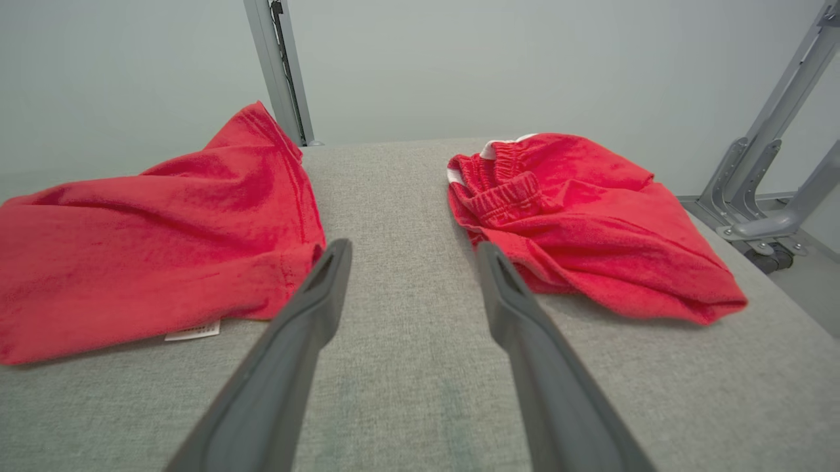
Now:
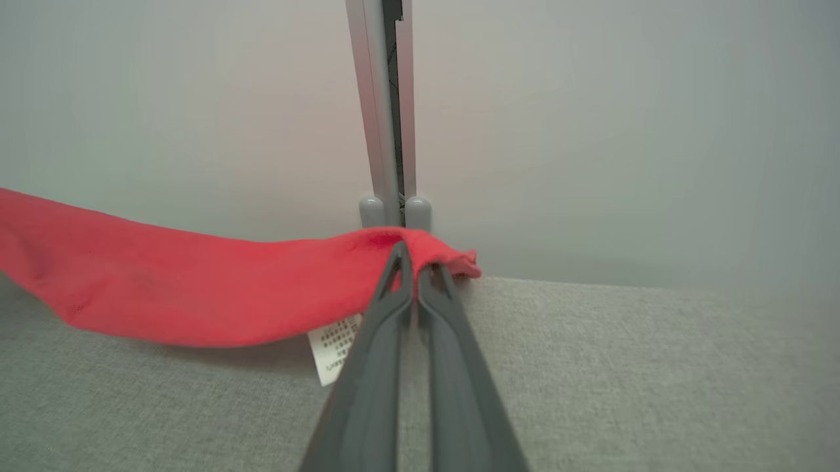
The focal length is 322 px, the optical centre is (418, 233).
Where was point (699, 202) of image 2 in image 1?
[504, 113]
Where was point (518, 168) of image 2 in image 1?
[384, 102]
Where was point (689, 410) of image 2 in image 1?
[430, 149]
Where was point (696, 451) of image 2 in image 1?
[426, 156]
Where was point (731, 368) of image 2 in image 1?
[459, 140]
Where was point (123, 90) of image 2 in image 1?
[76, 70]
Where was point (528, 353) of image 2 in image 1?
[360, 145]
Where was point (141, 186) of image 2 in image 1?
[88, 155]
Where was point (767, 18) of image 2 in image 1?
out of view
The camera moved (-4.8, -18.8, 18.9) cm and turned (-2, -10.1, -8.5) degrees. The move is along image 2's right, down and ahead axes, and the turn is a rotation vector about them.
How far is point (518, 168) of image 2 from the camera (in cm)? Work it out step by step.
Same point in image 1: (384, 102)
Lens distortion: small
With the camera's turn undone = (384, 102) rotated by (2, 10.1, 8.5) degrees = (462, 89)
Parallax in y = 89 - 168 = -79 px
Pixels from centre = 89 - 233 = -144 px
Depth = (focal length · move down - pixels from centre · move ahead) / parallax = (322 · (-18.8) - (-144) · 18.9) / (-79) = (-6053.6 - (-2721.6)) / (-79) = -3332 / (-79) = 42.2 cm
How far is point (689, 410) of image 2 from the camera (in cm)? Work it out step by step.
Same point in image 1: (430, 149)
Lens distortion: too large to triangulate
Depth ≈ 15.7 cm
